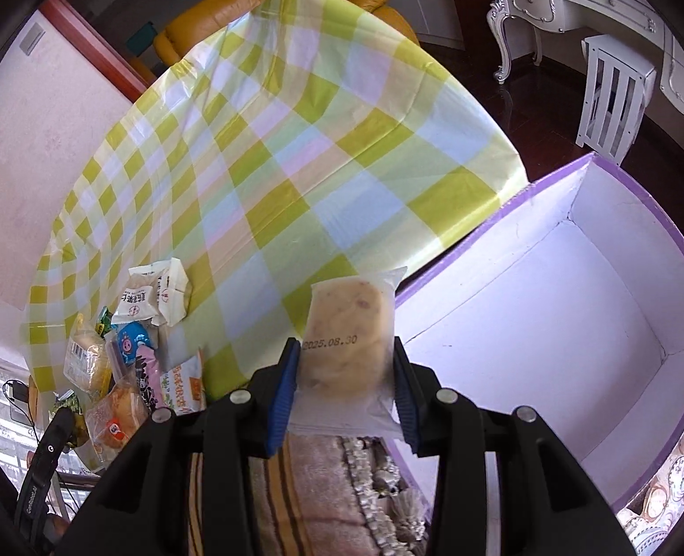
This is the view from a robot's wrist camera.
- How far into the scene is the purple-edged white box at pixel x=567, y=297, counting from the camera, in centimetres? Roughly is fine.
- 22 centimetres
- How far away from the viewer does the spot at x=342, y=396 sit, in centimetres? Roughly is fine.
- 9 centimetres
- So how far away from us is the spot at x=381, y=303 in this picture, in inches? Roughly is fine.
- 4 inches
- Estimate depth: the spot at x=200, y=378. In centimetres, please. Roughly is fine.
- 18 centimetres
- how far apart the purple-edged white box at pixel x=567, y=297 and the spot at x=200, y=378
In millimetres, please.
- 365 millimetres
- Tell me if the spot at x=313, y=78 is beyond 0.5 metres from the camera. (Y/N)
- N
